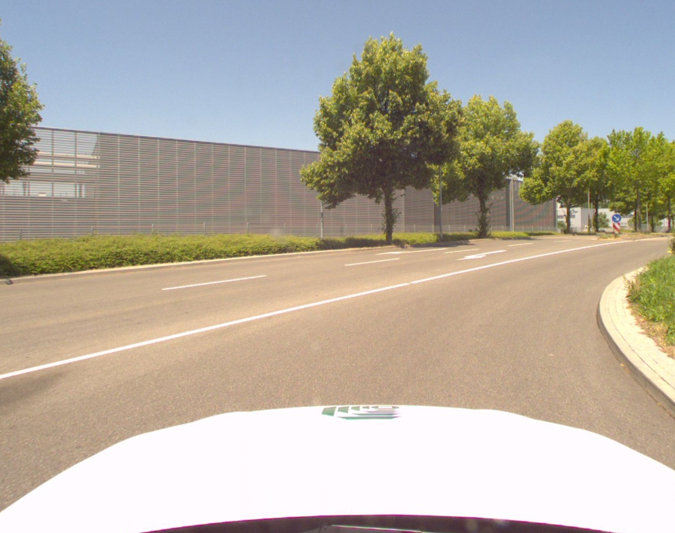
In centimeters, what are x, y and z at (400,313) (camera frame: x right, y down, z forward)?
(103, 74, 776)

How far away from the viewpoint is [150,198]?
33.0 meters

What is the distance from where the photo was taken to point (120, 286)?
11.2 metres

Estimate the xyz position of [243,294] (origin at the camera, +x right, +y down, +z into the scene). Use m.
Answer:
(-1.88, 0.53, 9.79)

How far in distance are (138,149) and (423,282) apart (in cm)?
2750

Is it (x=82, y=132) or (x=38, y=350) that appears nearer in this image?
(x=38, y=350)

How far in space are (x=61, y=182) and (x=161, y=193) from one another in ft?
19.3

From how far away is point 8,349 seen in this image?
603 cm

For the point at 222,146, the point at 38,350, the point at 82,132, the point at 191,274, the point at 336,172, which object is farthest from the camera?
the point at 222,146

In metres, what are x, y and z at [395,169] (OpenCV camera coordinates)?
(2.94, -4.81, 23.40)

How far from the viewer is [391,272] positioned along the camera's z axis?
1332 centimetres

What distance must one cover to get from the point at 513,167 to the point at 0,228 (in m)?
32.1

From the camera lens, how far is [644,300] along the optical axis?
733 cm

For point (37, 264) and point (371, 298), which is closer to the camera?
point (371, 298)

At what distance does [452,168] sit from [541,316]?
2229 centimetres

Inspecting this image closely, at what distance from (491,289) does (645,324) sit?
151 inches

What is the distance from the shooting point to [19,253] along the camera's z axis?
1630 centimetres

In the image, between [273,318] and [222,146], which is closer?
[273,318]

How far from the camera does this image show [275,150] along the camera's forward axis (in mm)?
37221

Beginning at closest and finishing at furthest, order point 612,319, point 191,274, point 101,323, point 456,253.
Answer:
point 612,319 → point 101,323 → point 191,274 → point 456,253

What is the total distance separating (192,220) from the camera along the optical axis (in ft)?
113

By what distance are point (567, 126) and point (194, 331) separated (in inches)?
1727

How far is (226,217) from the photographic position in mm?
35631
